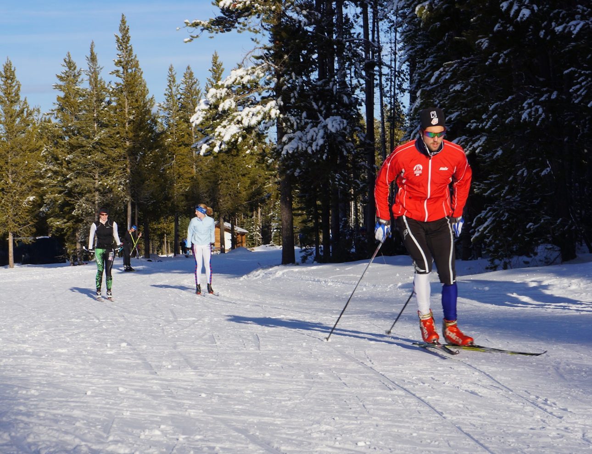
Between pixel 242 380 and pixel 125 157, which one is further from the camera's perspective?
pixel 125 157

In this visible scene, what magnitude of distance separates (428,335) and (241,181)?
61.4 meters

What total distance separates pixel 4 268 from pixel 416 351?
4971 cm

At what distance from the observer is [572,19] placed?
569 inches

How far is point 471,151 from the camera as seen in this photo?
665 inches

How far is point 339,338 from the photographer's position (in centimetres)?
771

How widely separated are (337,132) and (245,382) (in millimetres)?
18902

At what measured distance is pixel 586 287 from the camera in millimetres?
11859

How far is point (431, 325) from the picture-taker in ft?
21.7

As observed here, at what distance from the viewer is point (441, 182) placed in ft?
21.1

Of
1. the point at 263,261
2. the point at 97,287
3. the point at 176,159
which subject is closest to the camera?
the point at 97,287

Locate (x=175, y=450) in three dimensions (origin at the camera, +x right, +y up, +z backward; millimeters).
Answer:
(-633, -1174, -3375)

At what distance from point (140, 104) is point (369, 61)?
116 ft

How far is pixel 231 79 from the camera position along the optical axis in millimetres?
23766

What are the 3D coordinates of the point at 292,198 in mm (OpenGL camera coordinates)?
(-151, 1260, -28203)

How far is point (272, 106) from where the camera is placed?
23344mm

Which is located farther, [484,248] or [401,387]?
[484,248]

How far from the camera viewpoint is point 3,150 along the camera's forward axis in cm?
5031

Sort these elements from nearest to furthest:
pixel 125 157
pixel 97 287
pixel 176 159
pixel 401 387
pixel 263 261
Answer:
pixel 401 387, pixel 97 287, pixel 263 261, pixel 125 157, pixel 176 159

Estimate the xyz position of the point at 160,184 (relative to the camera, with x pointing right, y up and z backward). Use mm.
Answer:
(-12479, 3877, -59281)

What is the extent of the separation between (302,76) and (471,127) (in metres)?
10.5

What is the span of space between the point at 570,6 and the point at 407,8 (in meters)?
7.12

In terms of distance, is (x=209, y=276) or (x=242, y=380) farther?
(x=209, y=276)
